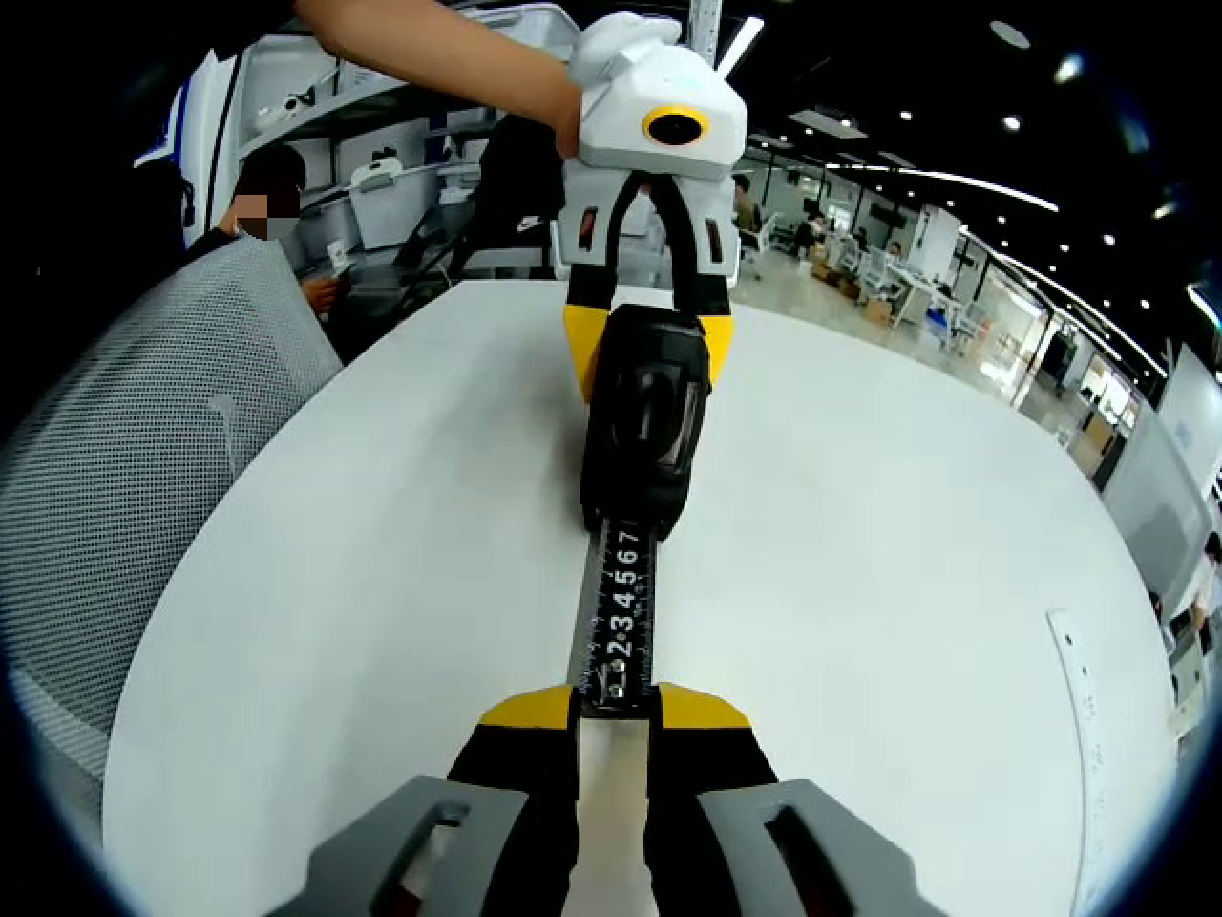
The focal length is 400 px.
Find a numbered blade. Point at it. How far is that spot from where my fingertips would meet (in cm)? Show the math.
Where the fingertips would meet: pixel (627, 673), depth ~ 12.5 cm
Numbered blade: pixel (617, 673), depth ~ 12.1 cm
Ahead = object depth - fingertip depth = 12.1 - 12.5 = -0.4 cm
Right of the fingertips ~ -0.3 cm
Down from the fingertips ~ -0.2 cm
Total distance = sqrt(ahead**2 + right**2 + down**2) = sqrt((-0.4)**2 + (-0.3)**2 + (-0.2)**2) = 0.5 cm
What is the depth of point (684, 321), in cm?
16.0
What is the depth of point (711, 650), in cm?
14.2
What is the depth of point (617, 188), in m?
0.158
